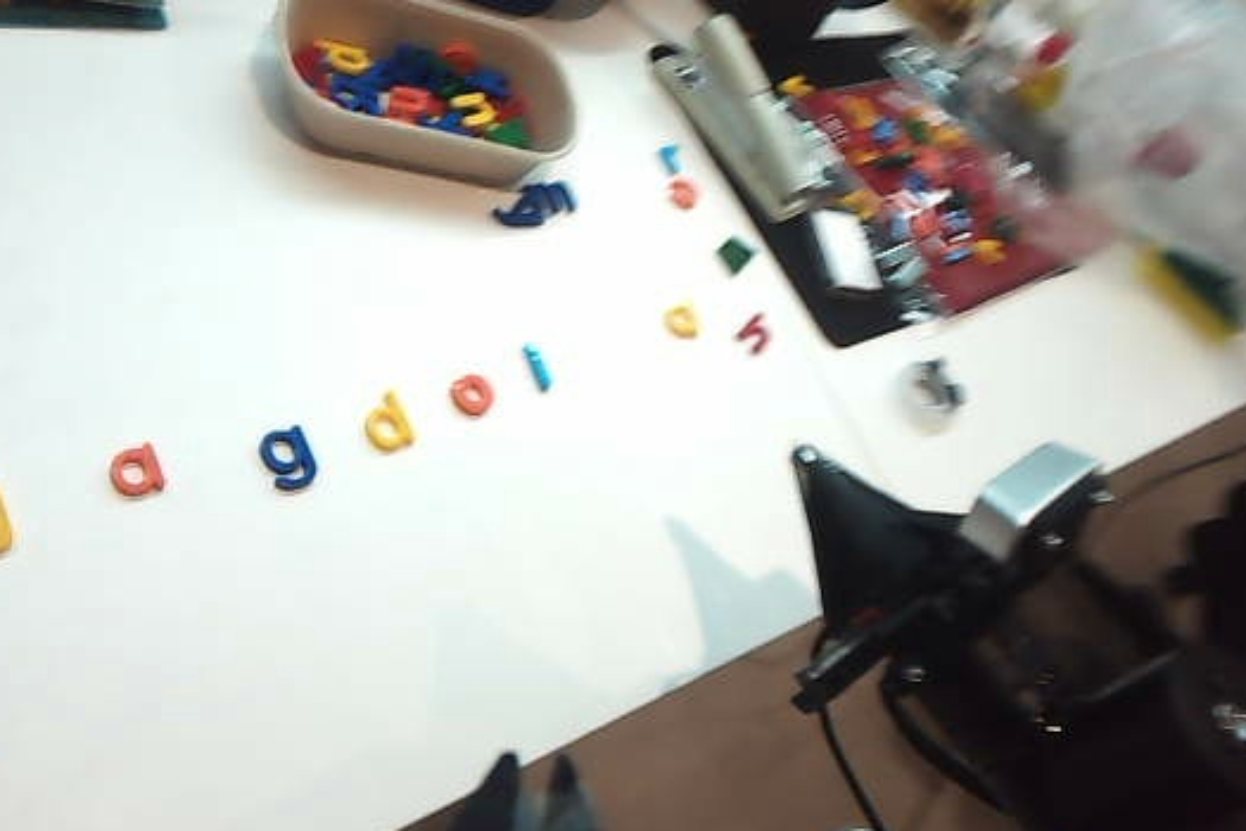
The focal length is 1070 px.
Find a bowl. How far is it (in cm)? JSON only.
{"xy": [376, 17], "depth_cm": 68.5}
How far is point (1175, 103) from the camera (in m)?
1.012
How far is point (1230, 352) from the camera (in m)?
1.058
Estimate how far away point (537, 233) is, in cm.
70.0
